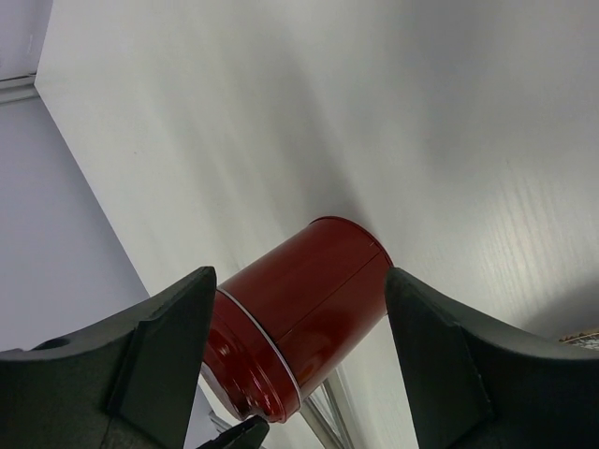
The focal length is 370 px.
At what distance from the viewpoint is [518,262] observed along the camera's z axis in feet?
0.588

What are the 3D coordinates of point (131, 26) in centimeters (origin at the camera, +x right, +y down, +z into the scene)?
(-15.3, -18.0, 32.3)

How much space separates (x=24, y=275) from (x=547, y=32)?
0.747 m

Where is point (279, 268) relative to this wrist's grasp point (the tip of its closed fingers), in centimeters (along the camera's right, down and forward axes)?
(-1.2, 0.3, 5.8)

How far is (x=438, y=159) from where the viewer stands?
0.605 ft

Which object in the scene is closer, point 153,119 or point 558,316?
point 558,316

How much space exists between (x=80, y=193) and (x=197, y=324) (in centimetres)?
66.6

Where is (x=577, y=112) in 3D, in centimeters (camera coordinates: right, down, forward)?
(10.5, -4.4, 13.8)

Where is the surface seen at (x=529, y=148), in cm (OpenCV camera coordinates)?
(9.6, -3.4, 15.4)

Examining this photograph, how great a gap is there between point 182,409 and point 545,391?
0.324 ft

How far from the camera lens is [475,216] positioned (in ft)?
0.603

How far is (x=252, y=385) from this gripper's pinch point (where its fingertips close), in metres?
0.069

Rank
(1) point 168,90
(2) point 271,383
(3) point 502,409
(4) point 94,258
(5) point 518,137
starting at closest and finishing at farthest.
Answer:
(3) point 502,409 < (5) point 518,137 < (2) point 271,383 < (1) point 168,90 < (4) point 94,258

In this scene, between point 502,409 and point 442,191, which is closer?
point 502,409

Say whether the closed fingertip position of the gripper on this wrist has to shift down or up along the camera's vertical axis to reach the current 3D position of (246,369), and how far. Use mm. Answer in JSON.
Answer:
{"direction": "down", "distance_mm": 49}

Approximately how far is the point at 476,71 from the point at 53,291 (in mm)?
720

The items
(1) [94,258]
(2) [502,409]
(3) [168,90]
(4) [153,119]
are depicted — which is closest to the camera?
(2) [502,409]

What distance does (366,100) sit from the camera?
19.7 cm

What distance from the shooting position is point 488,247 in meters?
0.187

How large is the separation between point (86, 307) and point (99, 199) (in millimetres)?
203

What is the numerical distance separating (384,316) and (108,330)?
0.690ft

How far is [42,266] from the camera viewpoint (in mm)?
625

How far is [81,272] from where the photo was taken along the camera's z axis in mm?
662

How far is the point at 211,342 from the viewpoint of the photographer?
0.182 meters

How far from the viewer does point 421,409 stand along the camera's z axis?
0.105 metres

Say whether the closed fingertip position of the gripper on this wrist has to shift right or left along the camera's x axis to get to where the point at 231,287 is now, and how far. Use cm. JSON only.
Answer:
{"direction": "left", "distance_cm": 3.7}

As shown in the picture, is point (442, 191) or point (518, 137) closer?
point (518, 137)
